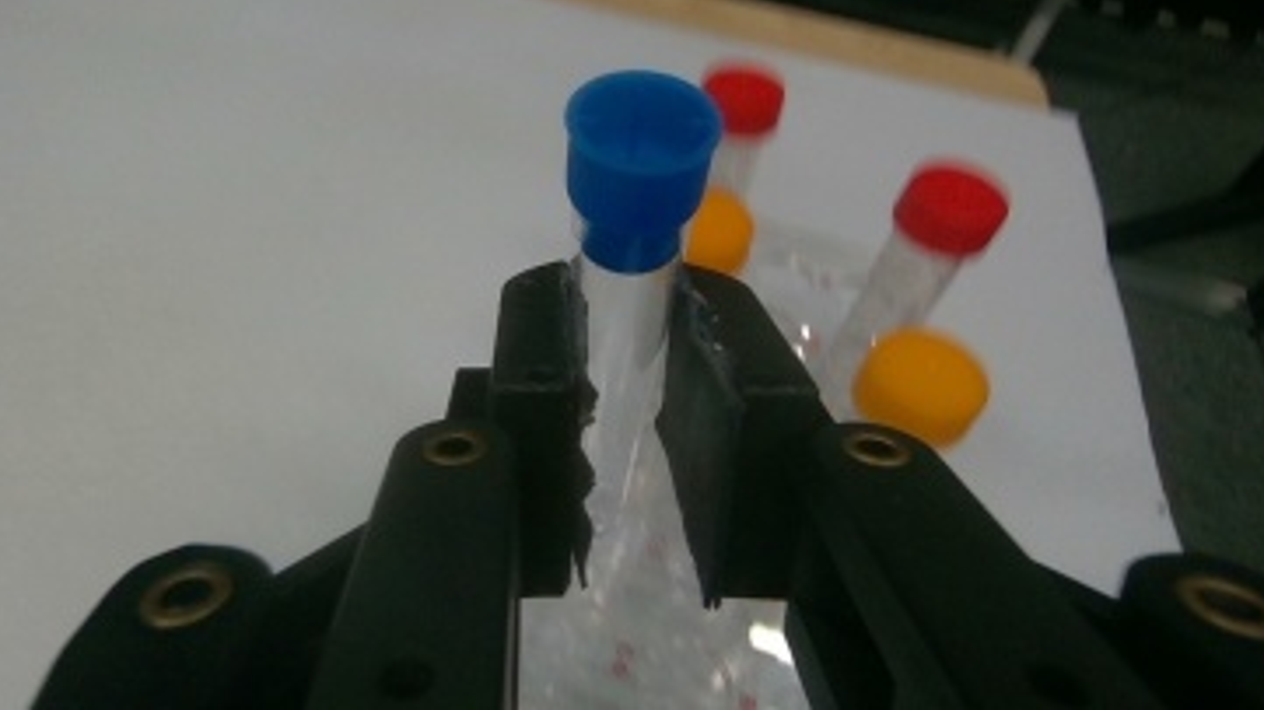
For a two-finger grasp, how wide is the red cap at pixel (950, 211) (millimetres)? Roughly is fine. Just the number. 20
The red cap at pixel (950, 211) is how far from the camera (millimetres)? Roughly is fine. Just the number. 157
